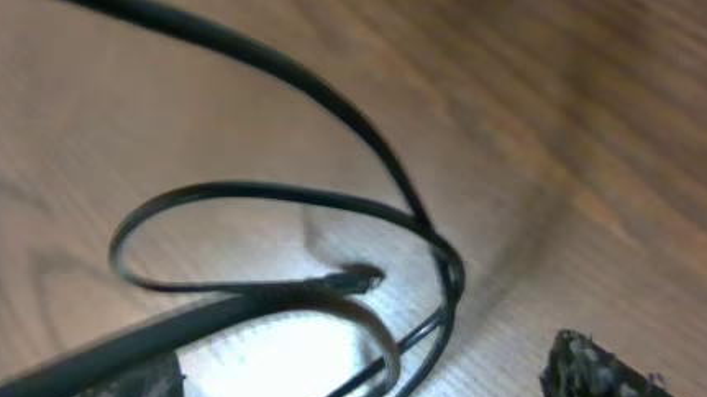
point (x=443, y=248) distance to camera - 9.8 inches.
depth at point (x=378, y=220) - 10.3 inches.
point (x=23, y=35) distance to camera - 14.1 inches.
camera-to-point (x=176, y=91) distance - 12.2 inches.
